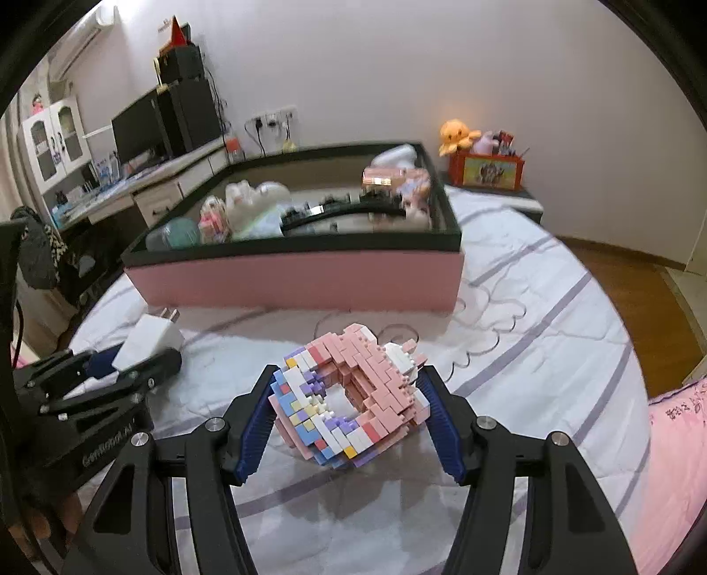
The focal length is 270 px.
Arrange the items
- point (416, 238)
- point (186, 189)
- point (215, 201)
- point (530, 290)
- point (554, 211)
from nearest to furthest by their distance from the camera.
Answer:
point (416, 238)
point (530, 290)
point (215, 201)
point (186, 189)
point (554, 211)

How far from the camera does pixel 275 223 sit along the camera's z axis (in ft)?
0.685

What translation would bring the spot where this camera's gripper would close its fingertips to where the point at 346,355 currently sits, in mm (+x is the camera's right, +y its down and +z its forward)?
(-2, -17, -30)

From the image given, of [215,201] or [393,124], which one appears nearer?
[215,201]

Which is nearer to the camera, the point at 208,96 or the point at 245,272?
the point at 245,272

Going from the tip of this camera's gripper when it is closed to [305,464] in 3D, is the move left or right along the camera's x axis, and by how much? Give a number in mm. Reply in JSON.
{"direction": "left", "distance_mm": 21}

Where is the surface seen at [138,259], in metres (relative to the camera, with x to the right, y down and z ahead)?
(-0.176, -0.037, 0.178)

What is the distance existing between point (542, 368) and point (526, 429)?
0.131ft

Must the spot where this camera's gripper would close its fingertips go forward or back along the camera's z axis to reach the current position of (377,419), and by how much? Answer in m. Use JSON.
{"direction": "back", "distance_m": 0.046}

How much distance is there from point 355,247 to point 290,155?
253 mm

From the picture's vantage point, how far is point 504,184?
38.03 inches

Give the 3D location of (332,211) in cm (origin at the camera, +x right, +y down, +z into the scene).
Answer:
(-1.1, -6.6, 18.8)

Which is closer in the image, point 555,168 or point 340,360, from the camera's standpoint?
point 340,360

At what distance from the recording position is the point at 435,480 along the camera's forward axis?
0.322ft

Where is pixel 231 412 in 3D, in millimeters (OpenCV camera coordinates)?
(-39, 37, 81)

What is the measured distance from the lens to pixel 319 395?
92 millimetres

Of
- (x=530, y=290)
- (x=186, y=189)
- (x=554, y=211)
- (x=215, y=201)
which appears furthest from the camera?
(x=554, y=211)

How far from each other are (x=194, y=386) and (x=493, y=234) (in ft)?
0.884

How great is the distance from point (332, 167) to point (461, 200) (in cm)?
16.6

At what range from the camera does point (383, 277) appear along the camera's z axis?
0.517 ft

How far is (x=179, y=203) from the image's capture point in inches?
9.86

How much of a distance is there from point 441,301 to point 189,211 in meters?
0.284

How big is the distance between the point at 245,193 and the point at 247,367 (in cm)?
18.2

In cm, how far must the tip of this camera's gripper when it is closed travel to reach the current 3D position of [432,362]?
4.8

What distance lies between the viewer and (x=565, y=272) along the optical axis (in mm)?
175

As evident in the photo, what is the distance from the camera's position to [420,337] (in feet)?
0.513

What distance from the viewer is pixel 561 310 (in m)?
0.150
